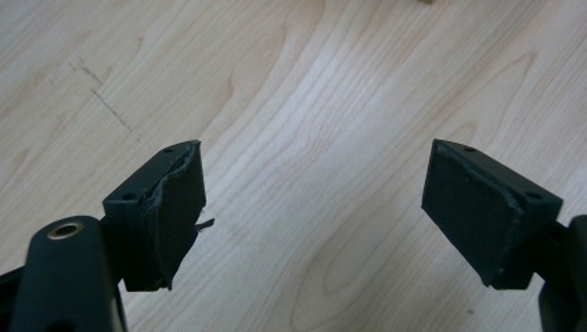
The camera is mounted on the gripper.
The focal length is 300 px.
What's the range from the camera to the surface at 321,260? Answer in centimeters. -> 13.8 cm
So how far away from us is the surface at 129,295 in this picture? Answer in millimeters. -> 155 mm
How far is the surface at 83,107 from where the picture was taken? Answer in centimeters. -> 22.0 cm
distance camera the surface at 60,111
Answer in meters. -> 0.225 m
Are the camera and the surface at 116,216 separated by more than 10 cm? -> no
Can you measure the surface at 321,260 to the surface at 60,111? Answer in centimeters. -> 22.5 cm
